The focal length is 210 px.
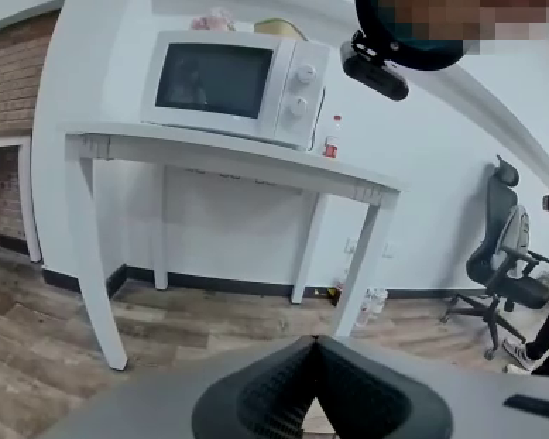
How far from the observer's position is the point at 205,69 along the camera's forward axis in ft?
1.432

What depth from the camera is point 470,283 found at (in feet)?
4.316

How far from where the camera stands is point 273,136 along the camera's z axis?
1.490 feet

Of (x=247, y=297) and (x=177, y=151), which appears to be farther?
(x=247, y=297)

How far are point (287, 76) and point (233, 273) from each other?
94.8 cm

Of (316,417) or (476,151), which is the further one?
(476,151)

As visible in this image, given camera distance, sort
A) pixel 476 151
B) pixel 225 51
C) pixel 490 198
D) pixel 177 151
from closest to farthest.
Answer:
pixel 177 151 → pixel 225 51 → pixel 490 198 → pixel 476 151

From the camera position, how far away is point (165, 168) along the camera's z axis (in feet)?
3.071

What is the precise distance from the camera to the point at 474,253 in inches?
38.90

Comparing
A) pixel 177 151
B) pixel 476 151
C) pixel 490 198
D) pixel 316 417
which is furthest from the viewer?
pixel 476 151

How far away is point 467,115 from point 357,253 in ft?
4.259

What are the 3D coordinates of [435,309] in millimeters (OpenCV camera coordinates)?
(1124, 642, 1154)

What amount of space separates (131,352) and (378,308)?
119.4 centimetres

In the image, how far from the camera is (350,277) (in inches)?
21.60

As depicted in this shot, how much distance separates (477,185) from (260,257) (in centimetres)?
154.5

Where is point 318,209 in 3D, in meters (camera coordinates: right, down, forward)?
(0.206, -0.049, 0.990)

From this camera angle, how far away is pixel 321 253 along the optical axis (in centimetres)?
111.8

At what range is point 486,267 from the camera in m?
0.925

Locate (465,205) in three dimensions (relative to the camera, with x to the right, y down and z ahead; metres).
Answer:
(1.293, -0.120, 1.103)

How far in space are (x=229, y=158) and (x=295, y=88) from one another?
0.211m

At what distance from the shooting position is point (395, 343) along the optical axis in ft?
2.833

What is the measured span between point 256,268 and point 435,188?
3.816 feet
